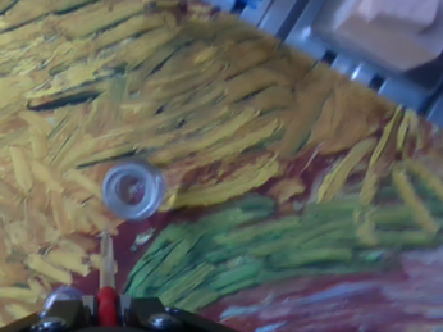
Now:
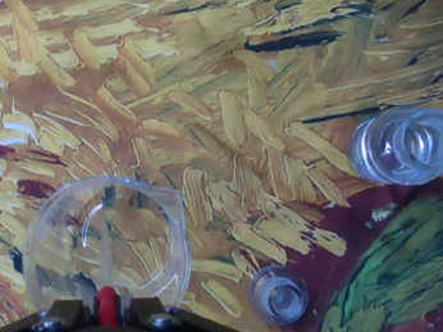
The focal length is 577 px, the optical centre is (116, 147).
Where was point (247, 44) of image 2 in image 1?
[29, 105]
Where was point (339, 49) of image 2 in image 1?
[101, 104]
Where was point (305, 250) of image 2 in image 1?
[85, 272]
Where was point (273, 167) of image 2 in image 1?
[55, 206]
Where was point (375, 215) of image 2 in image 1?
[139, 239]
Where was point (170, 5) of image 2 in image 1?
out of view
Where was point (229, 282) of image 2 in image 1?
[28, 304]
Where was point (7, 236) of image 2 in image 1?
out of view
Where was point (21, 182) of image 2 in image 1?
out of view
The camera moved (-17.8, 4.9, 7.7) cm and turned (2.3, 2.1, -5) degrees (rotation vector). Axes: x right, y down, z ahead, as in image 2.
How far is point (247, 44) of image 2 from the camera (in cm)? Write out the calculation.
Match in image 1: (29, 105)
Lens distortion: small
Without the rotation = (29, 105) rotated by (-2.3, -2.1, 5) degrees = (11, 120)
Parallax in x = 11 - 247 = -236 px
Pixels from centre = 11 - 116 = -105 px
Depth = (focal length * move right - pixels from centre * move ahead) / parallax = (577 * (-17.8) - (-105) * 7.7) / (-236) = (-10270.6 - (-808.5)) / (-236) = -9462.1 / (-236) = 40.1 cm
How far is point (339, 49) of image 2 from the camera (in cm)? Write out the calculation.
Match in image 1: (101, 104)
Lens distortion: small
Without the rotation = (101, 104) rotated by (-2.3, -2.1, 5) degrees = (83, 125)
Parallax in x = 83 - 339 = -256 px
Pixels from centre = 83 - 116 = -33 px
Depth = (focal length * move right - pixels from centre * move ahead) / parallax = (577 * (-17.8) - (-33) * 7.7) / (-256) = (-10270.6 - (-254.1)) / (-256) = -10016.5 / (-256) = 39.1 cm
